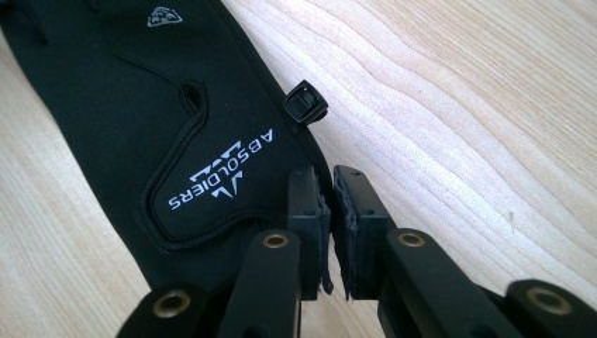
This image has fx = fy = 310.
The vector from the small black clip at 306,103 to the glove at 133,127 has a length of 6.8 cm.
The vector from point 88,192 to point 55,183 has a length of 1.9 cm.
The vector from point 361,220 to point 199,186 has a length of 5.9 cm.
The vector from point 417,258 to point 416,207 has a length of 9.3 cm.
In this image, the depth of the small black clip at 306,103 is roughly 11.0 cm.
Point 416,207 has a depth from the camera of 15.1 cm.
